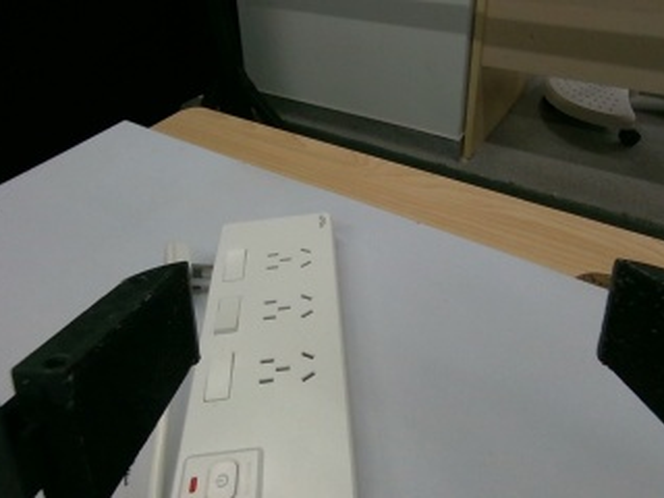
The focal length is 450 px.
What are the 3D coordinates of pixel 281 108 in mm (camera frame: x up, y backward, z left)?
(559, -1812, 200)

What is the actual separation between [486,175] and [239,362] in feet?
4.363

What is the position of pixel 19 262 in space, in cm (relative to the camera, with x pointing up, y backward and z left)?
(-1.1, -38.8, 25.9)

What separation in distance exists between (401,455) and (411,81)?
1.390m

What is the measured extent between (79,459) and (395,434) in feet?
0.676

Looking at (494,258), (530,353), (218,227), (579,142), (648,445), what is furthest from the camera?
(579,142)

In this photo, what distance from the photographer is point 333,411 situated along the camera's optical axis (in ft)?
0.759

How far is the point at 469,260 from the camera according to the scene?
0.332 metres

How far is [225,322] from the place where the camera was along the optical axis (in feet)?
0.924

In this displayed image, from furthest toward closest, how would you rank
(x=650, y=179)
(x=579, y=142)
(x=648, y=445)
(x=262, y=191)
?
(x=579, y=142) → (x=650, y=179) → (x=262, y=191) → (x=648, y=445)

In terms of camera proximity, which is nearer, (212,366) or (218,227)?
(212,366)

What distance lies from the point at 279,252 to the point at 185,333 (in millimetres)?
234

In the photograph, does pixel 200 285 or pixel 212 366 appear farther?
pixel 200 285

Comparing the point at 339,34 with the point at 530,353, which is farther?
the point at 339,34

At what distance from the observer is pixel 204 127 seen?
1.886 ft

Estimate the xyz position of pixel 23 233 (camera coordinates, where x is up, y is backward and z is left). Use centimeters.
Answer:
(1.4, -41.7, 27.4)

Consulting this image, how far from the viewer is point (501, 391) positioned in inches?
10.00

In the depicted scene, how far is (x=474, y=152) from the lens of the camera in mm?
1528

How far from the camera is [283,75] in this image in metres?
1.705

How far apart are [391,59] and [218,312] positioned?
1341 mm

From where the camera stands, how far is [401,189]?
44.1cm

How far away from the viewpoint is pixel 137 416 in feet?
0.246

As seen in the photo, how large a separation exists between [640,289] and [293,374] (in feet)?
0.642
